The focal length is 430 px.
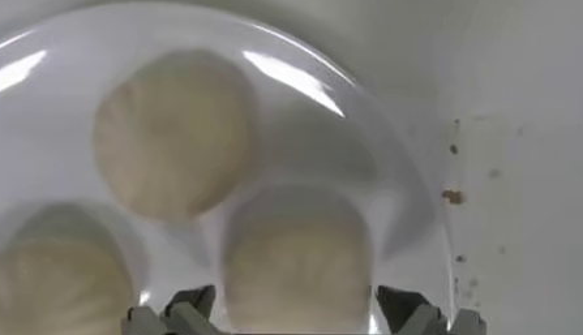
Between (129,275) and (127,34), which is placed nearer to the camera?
(127,34)

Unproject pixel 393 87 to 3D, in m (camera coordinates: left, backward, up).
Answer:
(-0.060, -0.260, 0.047)

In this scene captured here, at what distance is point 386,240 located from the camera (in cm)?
24.7

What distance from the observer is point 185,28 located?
0.708 feet

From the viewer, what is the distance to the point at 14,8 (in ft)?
0.753

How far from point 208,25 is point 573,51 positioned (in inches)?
9.01

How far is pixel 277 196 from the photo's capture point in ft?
0.783

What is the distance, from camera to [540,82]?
0.903 feet

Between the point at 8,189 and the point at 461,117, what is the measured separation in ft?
0.852

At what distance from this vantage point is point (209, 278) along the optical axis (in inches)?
10.01

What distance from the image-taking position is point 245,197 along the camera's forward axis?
238mm

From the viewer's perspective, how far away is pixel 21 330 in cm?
20.7

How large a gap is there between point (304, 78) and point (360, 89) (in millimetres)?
32

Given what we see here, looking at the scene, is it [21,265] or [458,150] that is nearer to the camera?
[21,265]

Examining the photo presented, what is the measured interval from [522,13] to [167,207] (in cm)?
24.6

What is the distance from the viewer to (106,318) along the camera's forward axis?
222mm

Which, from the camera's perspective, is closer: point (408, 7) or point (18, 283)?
point (18, 283)

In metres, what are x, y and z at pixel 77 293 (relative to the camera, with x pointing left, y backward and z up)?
(0.111, -0.213, -0.066)

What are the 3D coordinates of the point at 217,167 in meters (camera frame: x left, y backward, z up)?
(0.040, -0.230, 0.000)

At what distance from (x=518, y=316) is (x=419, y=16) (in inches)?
7.67

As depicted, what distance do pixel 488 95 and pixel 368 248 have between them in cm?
12.0
